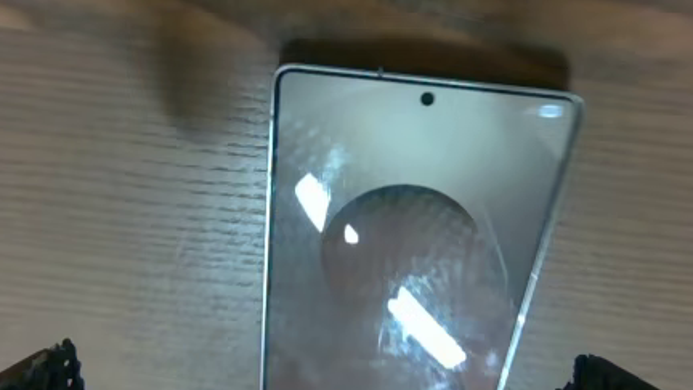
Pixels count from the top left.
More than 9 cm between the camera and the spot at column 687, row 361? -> Yes
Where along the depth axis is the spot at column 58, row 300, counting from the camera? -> The depth is 16.8 cm.
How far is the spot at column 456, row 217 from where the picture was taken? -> Estimated at 14.6 cm.
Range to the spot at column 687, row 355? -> Close to 17.5 cm.
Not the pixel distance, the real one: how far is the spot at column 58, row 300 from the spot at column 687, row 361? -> My estimate is 21.1 cm.
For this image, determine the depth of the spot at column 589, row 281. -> Roughly 16.5 cm from the viewpoint.
